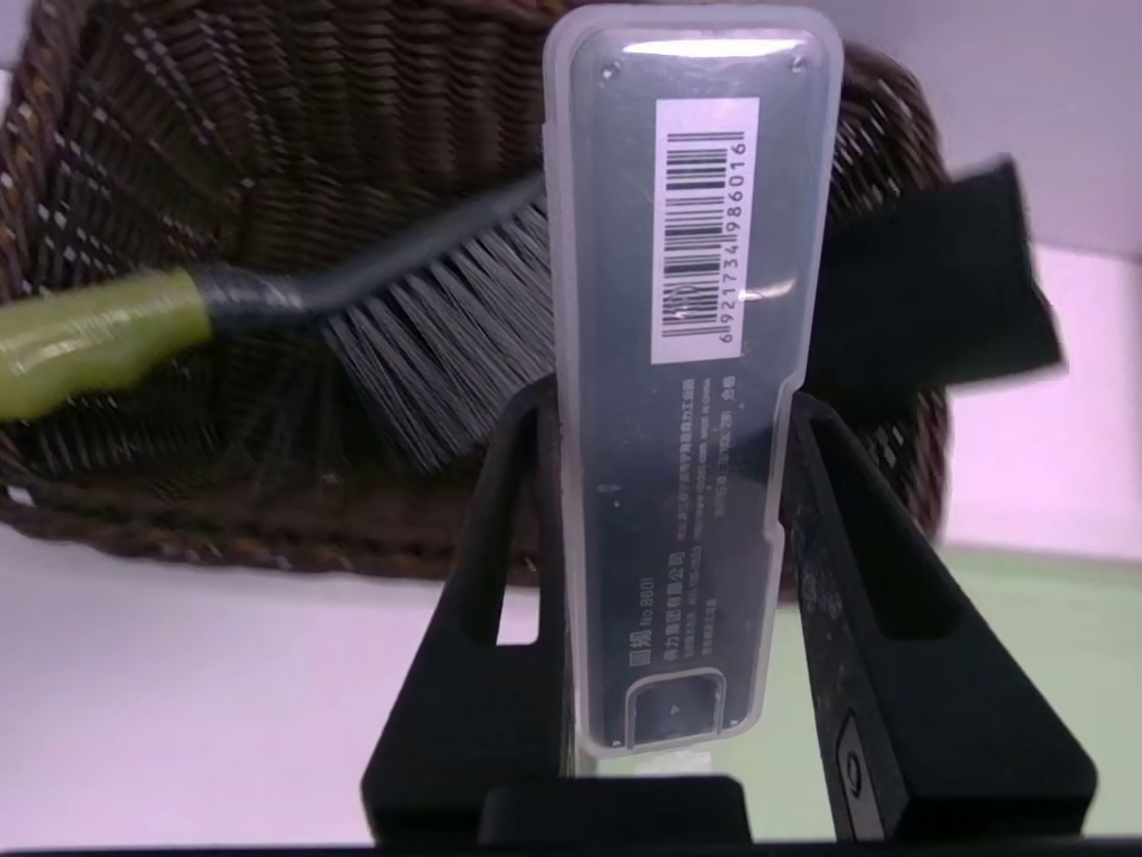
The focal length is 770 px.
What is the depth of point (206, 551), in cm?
21.4
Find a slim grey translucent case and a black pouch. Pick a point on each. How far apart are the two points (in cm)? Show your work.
Slim grey translucent case: at (691, 358), depth ~ 12.5 cm
Black pouch: at (921, 296), depth ~ 23.1 cm
Offset across the image ~ 8.5 cm
Depth offset = 23.1 - 12.5 = 10.6 cm
Straight-line distance = sqrt(offset across the image**2 + depth offset**2) = sqrt(8.5**2 + 10.6**2) = 13.6 cm
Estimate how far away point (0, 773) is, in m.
0.284
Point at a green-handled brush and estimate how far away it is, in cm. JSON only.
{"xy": [67, 345], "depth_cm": 20.6}
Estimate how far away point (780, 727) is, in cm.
32.7
